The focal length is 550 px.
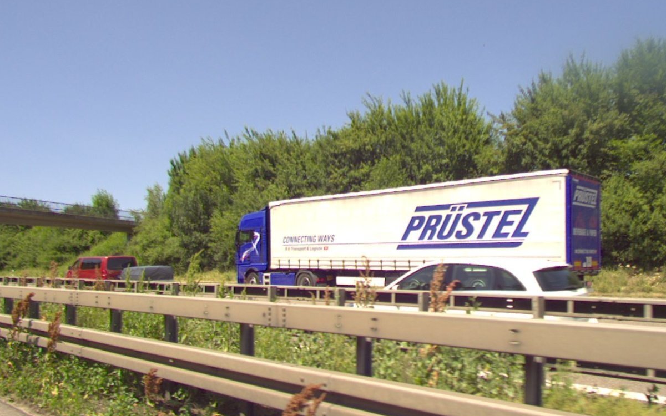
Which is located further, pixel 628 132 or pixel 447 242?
pixel 628 132

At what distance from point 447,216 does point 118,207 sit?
64605mm

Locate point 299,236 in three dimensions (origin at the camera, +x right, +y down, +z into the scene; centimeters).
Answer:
(-138, 118, 2349)

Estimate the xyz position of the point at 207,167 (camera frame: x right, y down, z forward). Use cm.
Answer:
(-1113, -347, 5083)

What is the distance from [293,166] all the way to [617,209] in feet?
104

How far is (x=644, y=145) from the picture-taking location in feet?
81.6

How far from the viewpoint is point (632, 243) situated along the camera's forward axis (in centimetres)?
1405

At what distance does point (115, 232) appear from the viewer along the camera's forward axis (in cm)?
6300

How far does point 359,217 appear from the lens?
21.2m

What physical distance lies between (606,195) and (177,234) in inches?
1508

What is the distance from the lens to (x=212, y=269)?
46724mm

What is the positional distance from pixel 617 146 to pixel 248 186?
28.6 meters

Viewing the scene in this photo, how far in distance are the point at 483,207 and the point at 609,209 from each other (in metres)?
3.94

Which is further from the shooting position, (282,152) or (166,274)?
(282,152)

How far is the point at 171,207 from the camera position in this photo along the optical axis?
160 feet

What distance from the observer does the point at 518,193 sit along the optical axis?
16.6m

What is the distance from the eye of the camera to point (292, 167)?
4304 cm

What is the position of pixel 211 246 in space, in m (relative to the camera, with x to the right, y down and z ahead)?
(-9.71, 3.06, 45.40)

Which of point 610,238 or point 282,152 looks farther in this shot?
point 282,152

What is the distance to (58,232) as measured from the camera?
7111cm

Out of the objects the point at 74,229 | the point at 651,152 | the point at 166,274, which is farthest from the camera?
the point at 74,229

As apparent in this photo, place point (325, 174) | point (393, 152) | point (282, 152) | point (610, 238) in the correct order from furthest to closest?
point (282, 152) > point (325, 174) > point (393, 152) > point (610, 238)

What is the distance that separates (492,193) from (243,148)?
99.6ft
